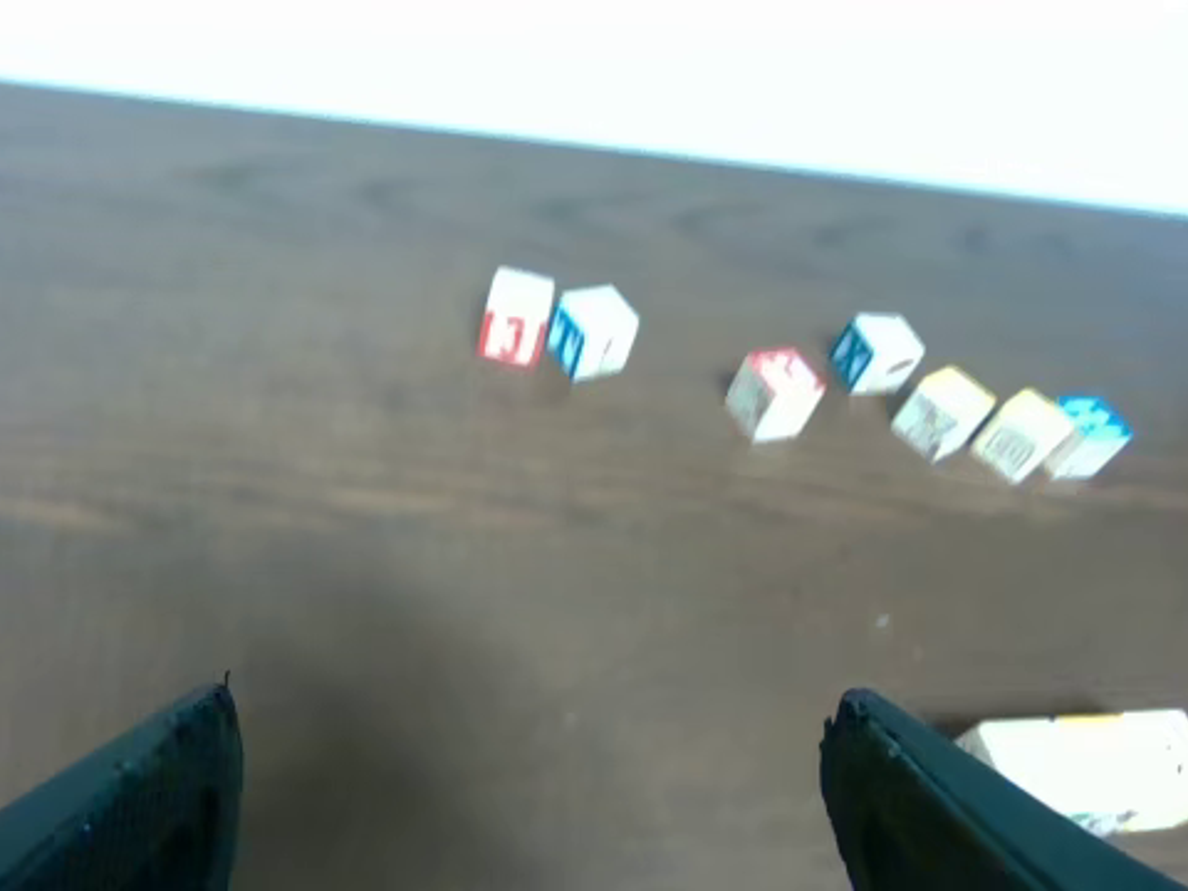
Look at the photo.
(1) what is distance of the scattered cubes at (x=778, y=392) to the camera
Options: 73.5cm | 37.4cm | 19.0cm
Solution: 37.4cm
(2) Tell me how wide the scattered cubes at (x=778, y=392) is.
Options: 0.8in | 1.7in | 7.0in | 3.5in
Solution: 1.7in
